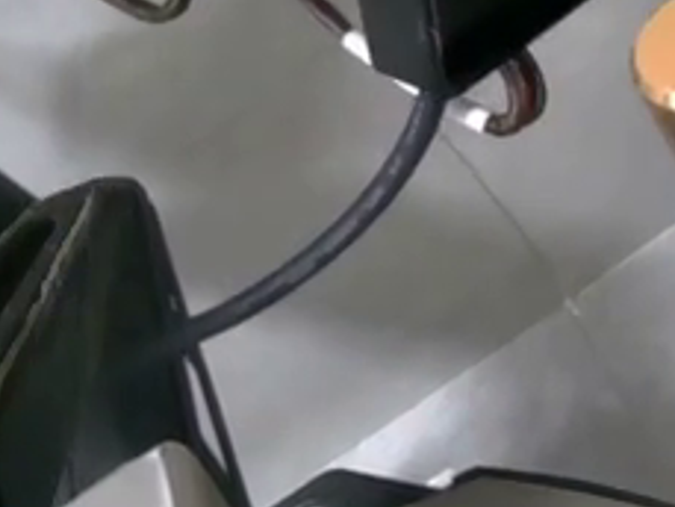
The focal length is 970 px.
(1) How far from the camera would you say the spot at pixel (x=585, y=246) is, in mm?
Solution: Around 856 millimetres.
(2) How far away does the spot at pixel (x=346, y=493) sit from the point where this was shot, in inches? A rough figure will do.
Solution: About 31 inches from the camera.
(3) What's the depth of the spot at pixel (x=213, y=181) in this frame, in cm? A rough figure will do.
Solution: The spot at pixel (x=213, y=181) sits about 78 centimetres away.
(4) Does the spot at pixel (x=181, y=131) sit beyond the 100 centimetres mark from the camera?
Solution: no
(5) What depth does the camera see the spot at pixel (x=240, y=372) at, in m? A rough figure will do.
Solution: Somewhere near 0.94 metres.
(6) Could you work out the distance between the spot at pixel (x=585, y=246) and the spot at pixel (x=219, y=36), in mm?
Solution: About 378 millimetres, straight-line.
